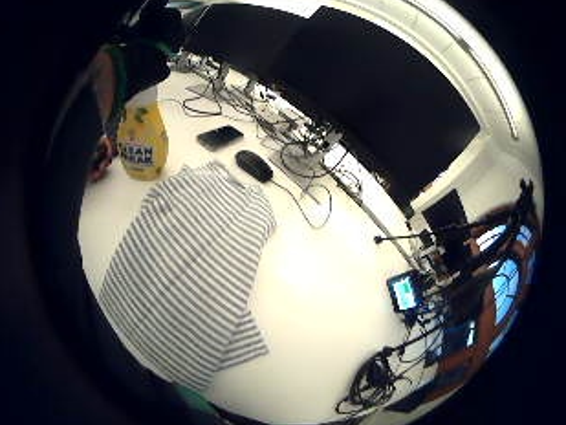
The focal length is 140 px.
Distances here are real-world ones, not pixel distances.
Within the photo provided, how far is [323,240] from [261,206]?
0.185 meters

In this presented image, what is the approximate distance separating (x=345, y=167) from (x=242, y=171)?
60.7 cm

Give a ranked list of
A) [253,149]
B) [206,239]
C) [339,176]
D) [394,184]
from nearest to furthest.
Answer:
[206,239]
[394,184]
[253,149]
[339,176]

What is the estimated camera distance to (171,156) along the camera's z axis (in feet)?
0.786

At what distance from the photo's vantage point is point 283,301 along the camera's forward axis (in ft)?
0.712

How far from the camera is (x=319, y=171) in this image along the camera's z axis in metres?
0.518

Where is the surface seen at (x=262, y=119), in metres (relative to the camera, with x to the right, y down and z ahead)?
(-0.087, -0.373, 0.487)

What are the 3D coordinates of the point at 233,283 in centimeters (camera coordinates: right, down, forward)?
(-7.1, 10.1, 18.2)

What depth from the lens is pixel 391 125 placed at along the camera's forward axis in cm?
22.2

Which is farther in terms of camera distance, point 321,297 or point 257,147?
point 257,147

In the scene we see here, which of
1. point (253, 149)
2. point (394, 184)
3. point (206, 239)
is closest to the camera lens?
point (206, 239)

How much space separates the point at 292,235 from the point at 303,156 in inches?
12.02

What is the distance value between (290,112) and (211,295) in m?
0.737

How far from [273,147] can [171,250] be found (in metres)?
0.432

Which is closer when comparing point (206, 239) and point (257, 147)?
point (206, 239)

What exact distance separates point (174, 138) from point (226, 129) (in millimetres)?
159

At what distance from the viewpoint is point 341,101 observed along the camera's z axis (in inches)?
10.22

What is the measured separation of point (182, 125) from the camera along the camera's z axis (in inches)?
11.61

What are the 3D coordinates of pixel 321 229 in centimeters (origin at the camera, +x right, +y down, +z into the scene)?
(10.3, 4.8, 36.3)

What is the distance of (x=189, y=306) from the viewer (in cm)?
13.3

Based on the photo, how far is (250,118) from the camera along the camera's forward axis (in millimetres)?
512

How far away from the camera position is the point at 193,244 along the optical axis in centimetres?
17.8
